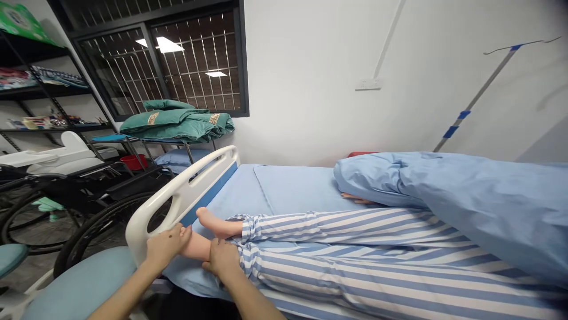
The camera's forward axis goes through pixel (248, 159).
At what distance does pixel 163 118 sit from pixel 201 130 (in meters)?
0.334

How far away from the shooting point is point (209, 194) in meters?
0.700

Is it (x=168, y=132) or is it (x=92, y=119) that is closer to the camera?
(x=168, y=132)

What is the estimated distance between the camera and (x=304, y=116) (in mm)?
1181

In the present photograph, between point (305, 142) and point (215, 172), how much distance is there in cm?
89.3

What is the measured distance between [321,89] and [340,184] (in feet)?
3.314

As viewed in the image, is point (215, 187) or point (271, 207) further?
point (215, 187)

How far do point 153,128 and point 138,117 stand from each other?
22.4 cm

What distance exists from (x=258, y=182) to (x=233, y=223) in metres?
0.409

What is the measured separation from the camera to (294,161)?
1306mm

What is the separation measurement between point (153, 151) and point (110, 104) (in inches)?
38.13

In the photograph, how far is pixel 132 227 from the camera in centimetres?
36.4

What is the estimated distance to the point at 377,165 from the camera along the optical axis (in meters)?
0.601

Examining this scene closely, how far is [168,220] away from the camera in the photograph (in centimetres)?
47.0

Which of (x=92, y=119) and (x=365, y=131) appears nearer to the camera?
(x=365, y=131)

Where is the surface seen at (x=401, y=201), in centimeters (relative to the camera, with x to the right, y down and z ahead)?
(58.8, 21.2, 52.8)

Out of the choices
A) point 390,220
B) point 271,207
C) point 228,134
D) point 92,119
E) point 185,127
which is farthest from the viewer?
point 92,119

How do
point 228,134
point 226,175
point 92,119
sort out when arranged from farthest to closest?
point 92,119, point 228,134, point 226,175

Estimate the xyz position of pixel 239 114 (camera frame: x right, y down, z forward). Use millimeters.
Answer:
(-95, -631, 1461)

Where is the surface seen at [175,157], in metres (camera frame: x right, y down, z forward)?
(-0.812, -0.029, 1.516)

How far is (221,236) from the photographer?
493 millimetres

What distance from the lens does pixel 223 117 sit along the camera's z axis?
4.087 ft

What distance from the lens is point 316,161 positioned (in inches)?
49.40
